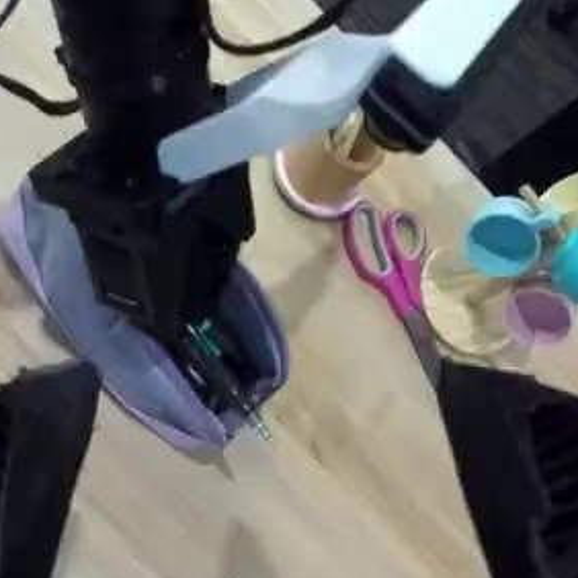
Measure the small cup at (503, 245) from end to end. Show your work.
Actual size ≈ 6.1 cm
Edge pixels: (490, 276), (523, 201)
Size in pixels = √((523 − 490)² + (276 − 201)²) = 82 px
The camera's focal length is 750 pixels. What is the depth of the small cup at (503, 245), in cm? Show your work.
Depth = focal length × actual size ÷ size in pixels = 750 × 6.1 ÷ 82 = 55.8 cm
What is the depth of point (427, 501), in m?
0.58
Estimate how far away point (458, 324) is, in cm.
63.1
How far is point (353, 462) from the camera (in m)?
0.57
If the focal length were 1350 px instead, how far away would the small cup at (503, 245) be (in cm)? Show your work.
Depth = focal length × actual size ÷ size in pixels = 1350 × 6.1 ÷ 82 = 100.4 cm
